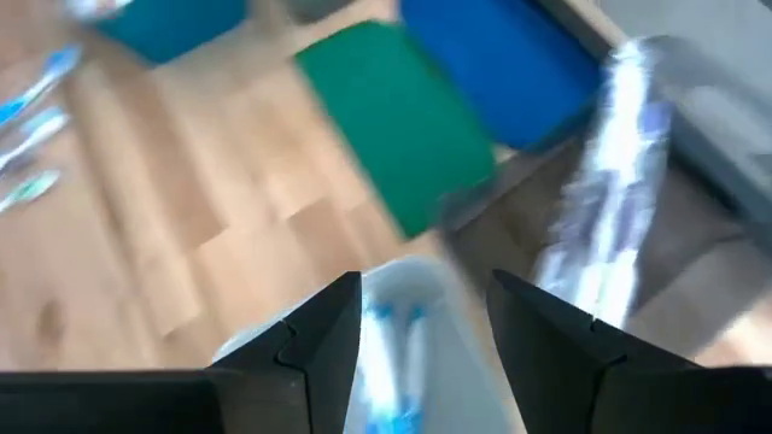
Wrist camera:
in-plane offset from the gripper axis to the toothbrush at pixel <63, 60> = Left 33 cm and up 7 cm.
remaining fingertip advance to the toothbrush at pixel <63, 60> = 30 cm.
